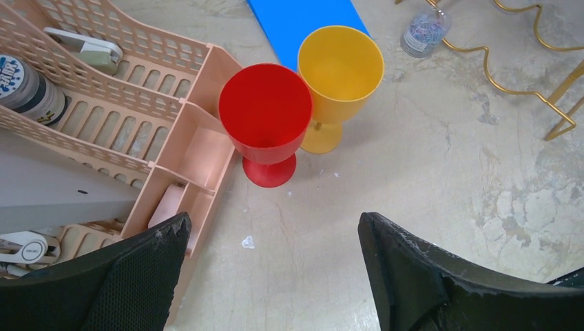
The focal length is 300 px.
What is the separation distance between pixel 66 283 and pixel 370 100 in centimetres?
44.5

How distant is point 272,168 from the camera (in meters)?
0.408

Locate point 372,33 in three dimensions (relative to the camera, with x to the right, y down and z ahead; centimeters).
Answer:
(12.7, -22.6, 49.4)

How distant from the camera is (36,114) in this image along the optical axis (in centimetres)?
36.8

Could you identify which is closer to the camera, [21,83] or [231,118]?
[231,118]

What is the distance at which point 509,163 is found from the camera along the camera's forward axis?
0.451 metres

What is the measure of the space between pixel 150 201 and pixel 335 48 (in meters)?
0.258

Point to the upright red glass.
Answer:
(265, 111)

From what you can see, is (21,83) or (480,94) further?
(480,94)

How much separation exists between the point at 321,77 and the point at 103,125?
307 millimetres

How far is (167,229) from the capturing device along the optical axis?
0.121 metres

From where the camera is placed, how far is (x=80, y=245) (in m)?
0.363

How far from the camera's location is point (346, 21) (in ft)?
1.597

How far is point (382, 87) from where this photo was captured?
46.7 centimetres

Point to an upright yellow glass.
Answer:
[340,65]

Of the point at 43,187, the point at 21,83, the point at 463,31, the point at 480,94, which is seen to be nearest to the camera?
the point at 43,187

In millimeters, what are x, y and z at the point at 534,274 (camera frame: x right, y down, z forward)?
(330, 148, 406)

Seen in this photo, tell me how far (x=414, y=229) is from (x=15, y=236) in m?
0.488

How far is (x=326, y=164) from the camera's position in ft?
1.388
